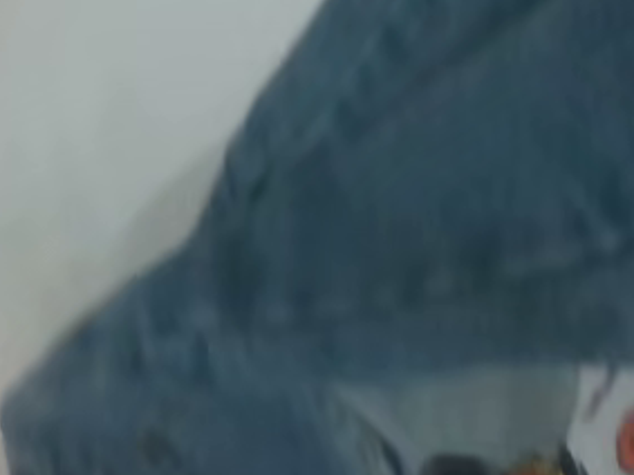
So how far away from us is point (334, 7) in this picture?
28.6 centimeters
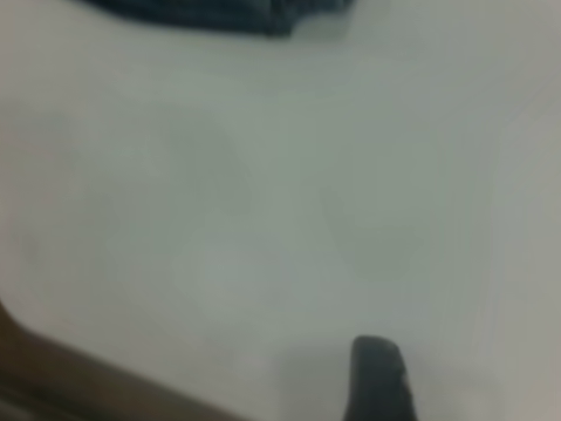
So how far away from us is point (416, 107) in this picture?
48.9 centimeters
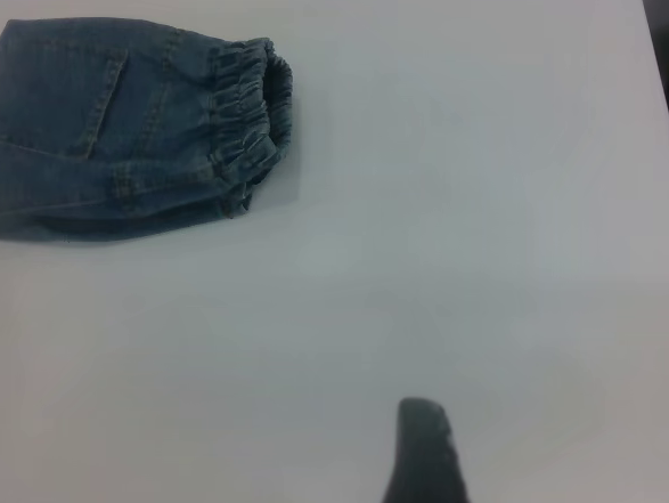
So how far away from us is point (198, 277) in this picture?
47.8 centimeters
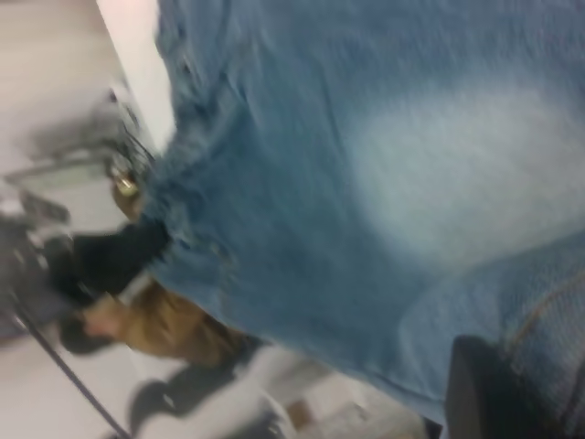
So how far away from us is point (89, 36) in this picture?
90.2 centimeters
